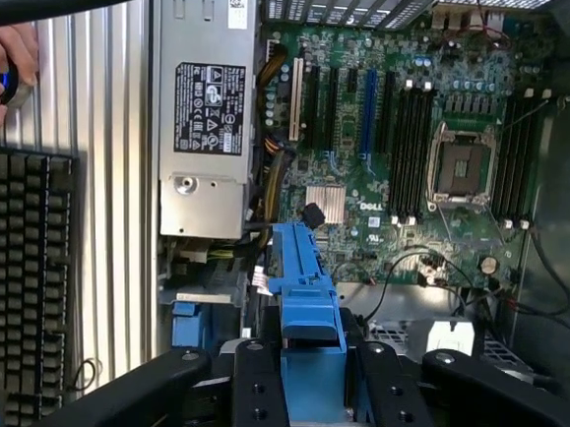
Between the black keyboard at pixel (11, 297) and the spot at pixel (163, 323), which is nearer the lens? spot at pixel (163, 323)
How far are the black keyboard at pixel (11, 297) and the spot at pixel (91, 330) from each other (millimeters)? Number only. 100
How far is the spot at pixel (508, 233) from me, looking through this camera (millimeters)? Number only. 472
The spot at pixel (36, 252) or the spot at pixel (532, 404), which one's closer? spot at pixel (532, 404)
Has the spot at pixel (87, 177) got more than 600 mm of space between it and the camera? Nope.
